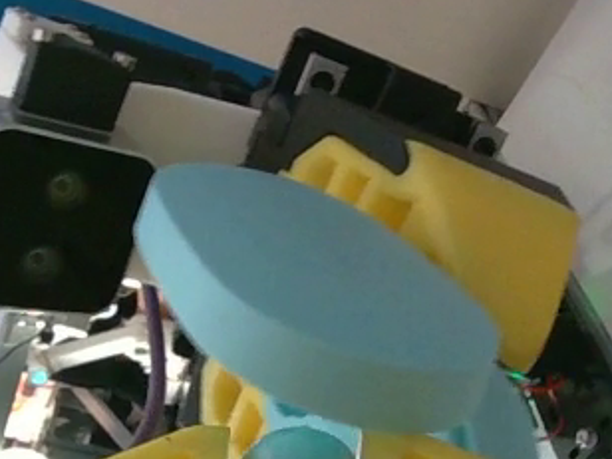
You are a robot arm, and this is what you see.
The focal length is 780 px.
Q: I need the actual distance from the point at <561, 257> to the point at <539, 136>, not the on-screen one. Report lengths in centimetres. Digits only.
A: 60.9
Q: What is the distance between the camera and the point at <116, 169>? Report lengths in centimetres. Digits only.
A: 16.8
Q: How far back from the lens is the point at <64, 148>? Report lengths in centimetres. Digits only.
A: 16.0
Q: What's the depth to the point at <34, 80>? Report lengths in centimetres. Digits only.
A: 16.2
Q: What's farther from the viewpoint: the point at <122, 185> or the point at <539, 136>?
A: point at <539, 136>
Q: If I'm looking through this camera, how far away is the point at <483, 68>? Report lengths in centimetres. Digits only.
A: 81.3
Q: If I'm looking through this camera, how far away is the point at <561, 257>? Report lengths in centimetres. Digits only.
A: 13.1
